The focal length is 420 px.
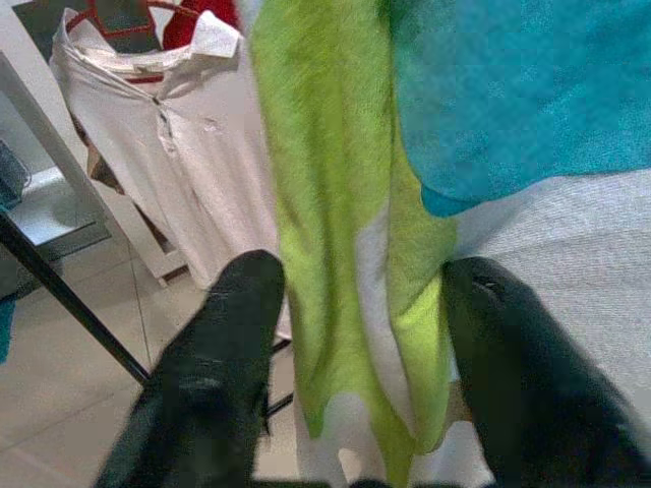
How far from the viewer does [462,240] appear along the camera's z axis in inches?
3.59

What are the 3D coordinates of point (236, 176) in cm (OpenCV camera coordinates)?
(-13.5, -10.3, 59.9)

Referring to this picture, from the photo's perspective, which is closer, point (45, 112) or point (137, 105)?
point (137, 105)

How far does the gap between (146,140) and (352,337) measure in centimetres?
58.4

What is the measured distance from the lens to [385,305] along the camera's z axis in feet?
0.335

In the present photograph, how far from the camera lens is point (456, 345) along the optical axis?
9.0 centimetres

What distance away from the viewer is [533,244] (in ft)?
0.307

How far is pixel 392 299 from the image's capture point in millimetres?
98

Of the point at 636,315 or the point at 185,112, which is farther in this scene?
the point at 185,112

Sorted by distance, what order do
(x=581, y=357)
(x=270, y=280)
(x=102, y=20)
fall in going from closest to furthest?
(x=581, y=357) → (x=270, y=280) → (x=102, y=20)

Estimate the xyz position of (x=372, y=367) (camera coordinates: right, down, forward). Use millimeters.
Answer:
(13, 35, 120)

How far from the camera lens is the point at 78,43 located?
0.520 metres

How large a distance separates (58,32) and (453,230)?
2.012 ft

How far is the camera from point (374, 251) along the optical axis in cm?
10.5

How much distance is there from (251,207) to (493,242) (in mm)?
567

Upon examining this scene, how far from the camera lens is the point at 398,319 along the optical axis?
98 millimetres

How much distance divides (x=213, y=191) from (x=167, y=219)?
14.5cm
